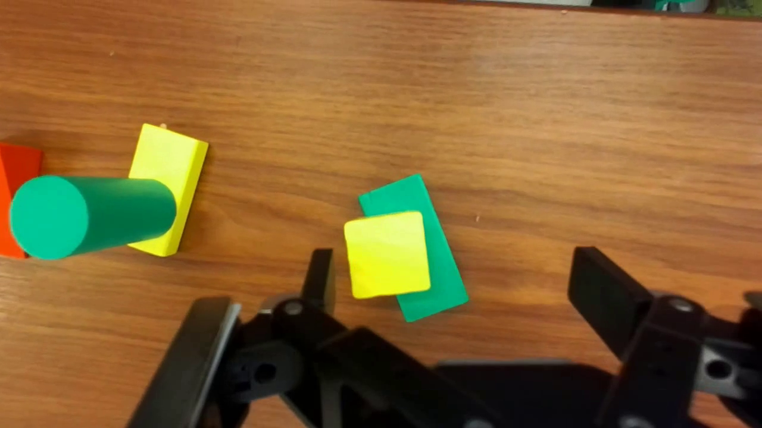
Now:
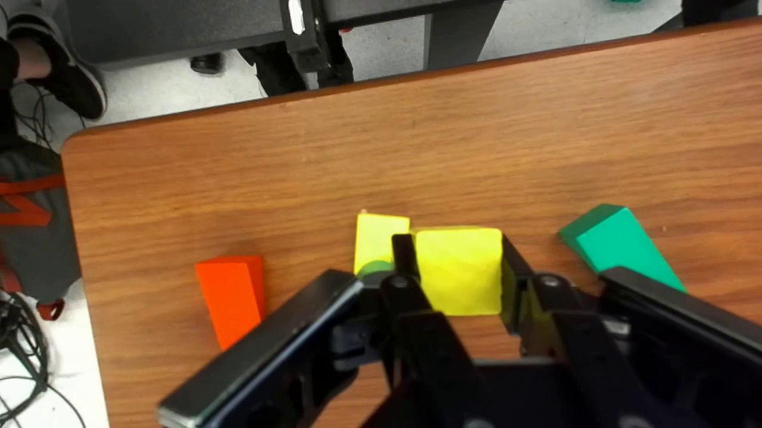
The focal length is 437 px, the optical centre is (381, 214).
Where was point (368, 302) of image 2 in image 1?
on the gripper
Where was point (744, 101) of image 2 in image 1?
[591, 96]
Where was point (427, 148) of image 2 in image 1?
[246, 71]
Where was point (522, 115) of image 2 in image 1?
[355, 57]
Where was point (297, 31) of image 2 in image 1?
out of view
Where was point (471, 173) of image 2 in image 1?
[287, 109]
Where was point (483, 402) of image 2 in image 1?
on the gripper
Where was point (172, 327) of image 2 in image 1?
out of view
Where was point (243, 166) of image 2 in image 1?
[45, 45]
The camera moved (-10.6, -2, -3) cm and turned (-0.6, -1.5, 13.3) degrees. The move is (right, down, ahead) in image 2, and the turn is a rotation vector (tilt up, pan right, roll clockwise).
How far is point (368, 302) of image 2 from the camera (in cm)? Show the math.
Match in image 1: it moves with the camera, so can't triangulate
Depth by eye ≈ 12.8 cm
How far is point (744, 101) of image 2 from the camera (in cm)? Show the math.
Match in image 1: (591, 96)
Lens distortion: small
With the camera's turn undone = (591, 96) rotated by (0.6, 1.5, -13.3) degrees = (572, 42)
Parallax in x = 572 − 744 = -172 px
Pixels from centre = 572 − 381 = 191 px
Depth = (focal length × move right − pixels from centre × move ahead) ÷ parallax = (437 × (-10.6) − 191 × (-3)) ÷ (-172) = (-4632.2 − (-573)) ÷ (-172) = -4059.2 ÷ (-172) = 23.6 cm
